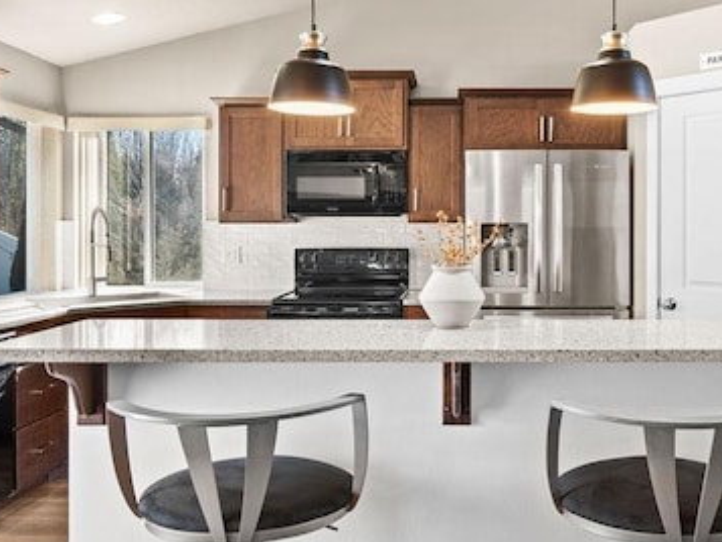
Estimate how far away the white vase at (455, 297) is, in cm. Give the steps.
Edges: (418, 297), (485, 297)
Physical span: about 18.6 cm
Span in the image = 485 - 418 = 67 px
Focal length: about 870 px
Distance from the camera = focal length * physical span / span in the image = 870 * 18.6 / 67 = 241.5 cm
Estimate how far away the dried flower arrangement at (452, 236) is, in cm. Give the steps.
Edges: (416, 237), (497, 237)
Physical span: about 22.9 cm
Span in the image = 497 - 416 = 81 px
Distance from the camera = focal length * physical span / span in the image = 870 * 22.9 / 81 = 246.0 cm
